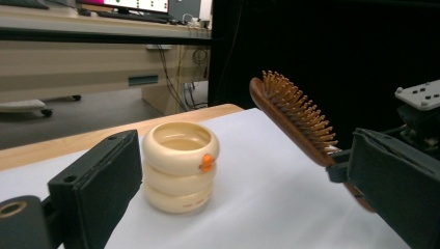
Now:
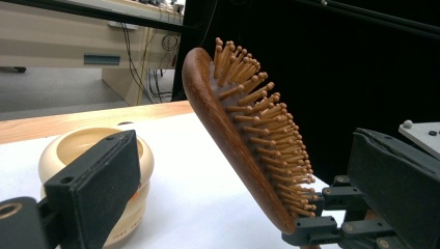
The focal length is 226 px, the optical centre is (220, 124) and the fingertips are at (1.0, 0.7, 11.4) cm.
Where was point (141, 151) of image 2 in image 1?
[208, 138]
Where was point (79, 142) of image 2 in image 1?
[163, 134]
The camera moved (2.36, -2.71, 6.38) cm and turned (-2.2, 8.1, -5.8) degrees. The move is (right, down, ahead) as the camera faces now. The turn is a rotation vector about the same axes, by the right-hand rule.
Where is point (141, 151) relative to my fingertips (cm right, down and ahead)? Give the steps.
Same point in image 1: (208, 138)
Lens distortion: small
With the camera's turn undone = (208, 138) rotated by (2.2, -8.1, 5.8) degrees = (175, 127)
Disparity in x = 175 - 141 = 34 px
Pixels from centre = 175 - 220 = -45 px
Depth = (focal length × move right - pixels from centre × move ahead) / disparity = (226 × 2.36 - (-45) × 6.38) / 34 = (533.36 - (-287.1)) / 34 = 820.46 / 34 = 24.1 cm
Right of the camera = (x - centre x) × depth / focal length = (141 - 220) × 24.1 / 226 = -8.4 cm
Down from the camera = (y - centre y) × depth / focal length = (151 - 124) × 24.1 / 226 = 2.9 cm
Offset = (right, down, depth) - fingertips = (-8.4, 2.9, 24.1) - (1.0, 0.7, 11.4) = (-9.4, 2.2, 12.7) cm
Between the fingers? no
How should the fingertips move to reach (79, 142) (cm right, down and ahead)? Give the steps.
Same point in image 1: (163, 134)
Lens distortion: small
With the camera's turn undone = (163, 134) rotated by (2.2, -8.1, 5.8) degrees = (127, 118)
Disparity in x = 127 - 79 = 48 px
Pixels from centre = 127 - 220 = -93 px
Depth = (focal length × move right - pixels from centre × move ahead) / disparity = (226 × 2.36 - (-93) × 6.38) / 48 = (533.36 - (-593.34)) / 48 = 1126.7 / 48 = 23.5 cm
Right of the camera = (x - centre x) × depth / focal length = (79 - 220) × 23.5 / 226 = -14.7 cm
Down from the camera = (y - centre y) × depth / focal length = (142 - 124) × 23.5 / 226 = 1.9 cm
Offset = (right, down, depth) - fingertips = (-14.7, 1.9, 23.5) - (1.0, 0.7, 11.4) = (-15.7, 1.2, 12.1) cm
Between the fingers? no
